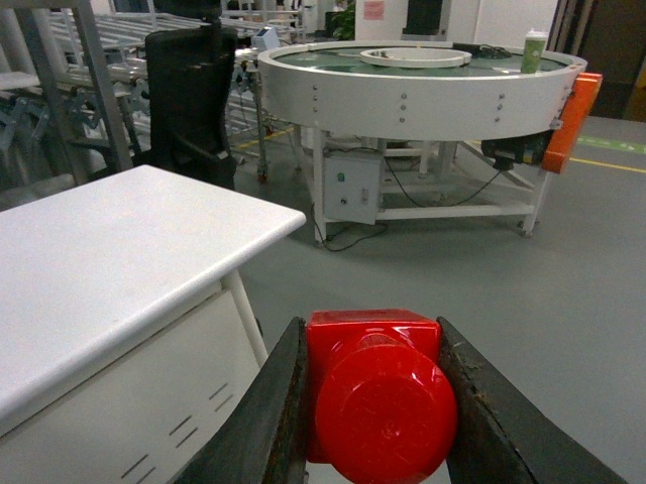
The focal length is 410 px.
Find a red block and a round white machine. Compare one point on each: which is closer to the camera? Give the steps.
Red block: pixel (382, 410), depth ≈ 7.3 cm
Round white machine: pixel (321, 86), depth ≈ 166.5 cm
Compare the depths: 7.3 < 166.5
Closer: red block
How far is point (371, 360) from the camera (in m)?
0.077
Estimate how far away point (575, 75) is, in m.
1.755
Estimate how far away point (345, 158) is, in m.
1.824
